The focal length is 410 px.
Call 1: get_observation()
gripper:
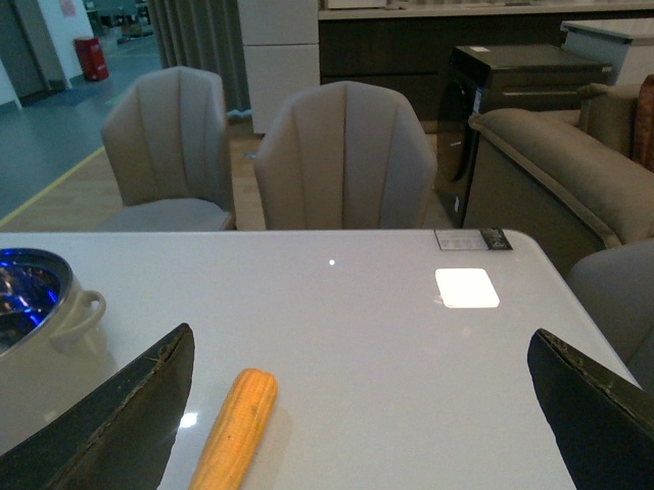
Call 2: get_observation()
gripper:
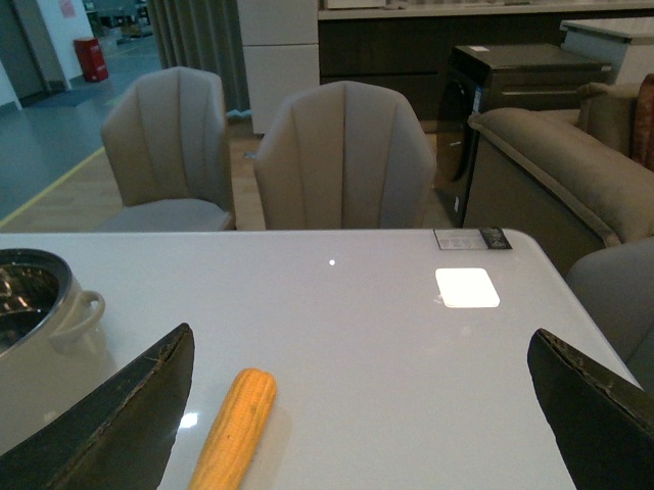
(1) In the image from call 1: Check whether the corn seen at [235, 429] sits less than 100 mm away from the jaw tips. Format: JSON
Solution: {"value": false}
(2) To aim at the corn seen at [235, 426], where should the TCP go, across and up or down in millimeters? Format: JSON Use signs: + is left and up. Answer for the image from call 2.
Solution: {"left_mm": 99, "up_mm": -282}
